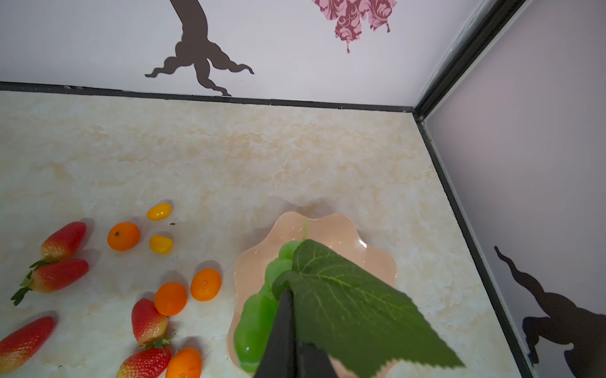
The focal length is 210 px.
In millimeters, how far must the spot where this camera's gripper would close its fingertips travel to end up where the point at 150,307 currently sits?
323

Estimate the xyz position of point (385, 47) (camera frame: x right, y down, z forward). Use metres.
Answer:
(0.210, -0.296, 0.494)

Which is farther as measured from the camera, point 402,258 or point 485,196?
point 485,196

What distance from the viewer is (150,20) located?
1.387 feet

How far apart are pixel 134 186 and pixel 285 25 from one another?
433 mm

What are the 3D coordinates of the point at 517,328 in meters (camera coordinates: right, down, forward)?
(0.432, 0.264, 0.412)

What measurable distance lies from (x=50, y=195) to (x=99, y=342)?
26.8cm

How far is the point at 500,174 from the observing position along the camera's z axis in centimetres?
45.0

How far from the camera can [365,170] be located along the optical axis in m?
0.495

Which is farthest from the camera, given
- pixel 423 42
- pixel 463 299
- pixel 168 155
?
pixel 423 42

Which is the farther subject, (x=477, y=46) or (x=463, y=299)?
(x=477, y=46)

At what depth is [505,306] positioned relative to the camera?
0.433 metres

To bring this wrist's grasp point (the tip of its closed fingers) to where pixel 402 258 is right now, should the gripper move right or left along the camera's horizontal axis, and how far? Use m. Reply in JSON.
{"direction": "right", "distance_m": 0.204}

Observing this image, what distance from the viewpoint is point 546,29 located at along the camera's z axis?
380 millimetres

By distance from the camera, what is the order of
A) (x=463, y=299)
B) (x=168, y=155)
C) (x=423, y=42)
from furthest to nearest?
1. (x=423, y=42)
2. (x=168, y=155)
3. (x=463, y=299)

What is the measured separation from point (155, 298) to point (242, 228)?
15.7cm

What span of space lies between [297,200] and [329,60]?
32.7cm

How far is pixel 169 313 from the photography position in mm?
297

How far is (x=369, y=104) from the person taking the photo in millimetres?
612

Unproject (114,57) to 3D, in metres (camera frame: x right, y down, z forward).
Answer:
(-0.406, -0.263, 0.475)

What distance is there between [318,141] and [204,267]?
0.350 meters

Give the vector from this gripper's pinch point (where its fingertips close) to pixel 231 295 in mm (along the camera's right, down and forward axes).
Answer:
(-105, 120, 250)

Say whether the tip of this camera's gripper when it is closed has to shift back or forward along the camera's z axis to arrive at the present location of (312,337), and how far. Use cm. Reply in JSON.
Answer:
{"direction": "back", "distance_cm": 2.6}

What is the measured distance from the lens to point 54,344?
0.291 meters

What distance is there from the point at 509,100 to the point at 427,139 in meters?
0.170

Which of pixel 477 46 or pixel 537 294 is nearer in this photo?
pixel 537 294

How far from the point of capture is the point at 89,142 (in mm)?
445
